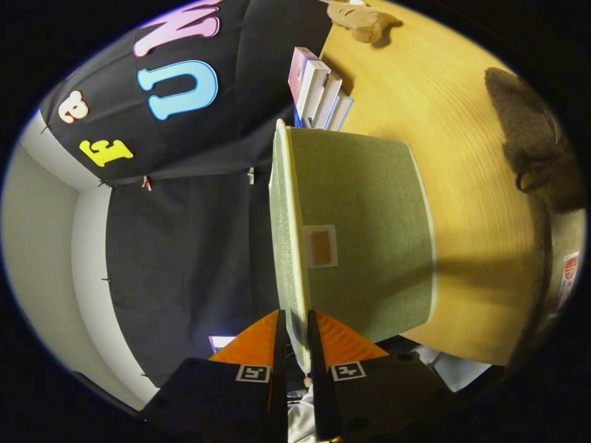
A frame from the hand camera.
how far away is the green fabric storage box @ (371, 246) from the camera in this shot The green fabric storage box @ (371, 246) appears at a camera distance of 7.0in.
Depth check: which is nearer the camera, pixel (423, 218) or pixel (322, 280)? Checking pixel (423, 218) against pixel (322, 280), the one with less depth is pixel (322, 280).
When you look at this photo, can you tell me which of the two, pixel (391, 320) or pixel (268, 296), is positioned farther away from the camera that took it? As for pixel (391, 320) and pixel (268, 296), the farther away is pixel (268, 296).
